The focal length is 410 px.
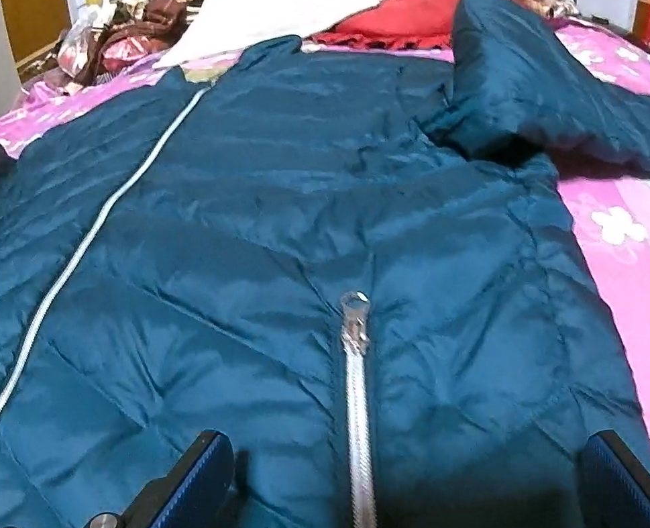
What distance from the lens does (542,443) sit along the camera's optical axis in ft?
0.35

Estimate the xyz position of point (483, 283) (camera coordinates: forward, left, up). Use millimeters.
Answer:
(158, -64, -7)

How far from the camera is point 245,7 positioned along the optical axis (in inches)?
27.82

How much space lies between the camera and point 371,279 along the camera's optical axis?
0.17 meters

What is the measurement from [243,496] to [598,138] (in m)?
0.28

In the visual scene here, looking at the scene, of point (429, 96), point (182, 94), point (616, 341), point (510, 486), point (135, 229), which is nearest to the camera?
point (510, 486)

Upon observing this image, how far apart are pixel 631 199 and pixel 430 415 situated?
0.23 metres

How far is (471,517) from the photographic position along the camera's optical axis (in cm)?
9.6

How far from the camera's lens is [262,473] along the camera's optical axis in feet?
0.38

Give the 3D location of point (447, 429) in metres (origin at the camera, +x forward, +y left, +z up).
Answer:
(0.118, -0.037, -0.051)

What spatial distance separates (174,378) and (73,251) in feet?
0.47

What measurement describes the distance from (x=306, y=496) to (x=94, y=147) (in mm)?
385

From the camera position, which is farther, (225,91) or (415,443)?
(225,91)

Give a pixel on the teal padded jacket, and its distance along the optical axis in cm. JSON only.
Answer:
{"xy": [279, 270], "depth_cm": 17.9}

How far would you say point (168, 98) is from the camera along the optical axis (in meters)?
0.41

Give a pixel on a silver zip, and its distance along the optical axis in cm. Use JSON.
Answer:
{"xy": [363, 445], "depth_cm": 11.8}

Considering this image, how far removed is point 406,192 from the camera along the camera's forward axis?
0.21m

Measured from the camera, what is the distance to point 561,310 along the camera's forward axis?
0.14 meters

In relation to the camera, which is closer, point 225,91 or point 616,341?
point 616,341
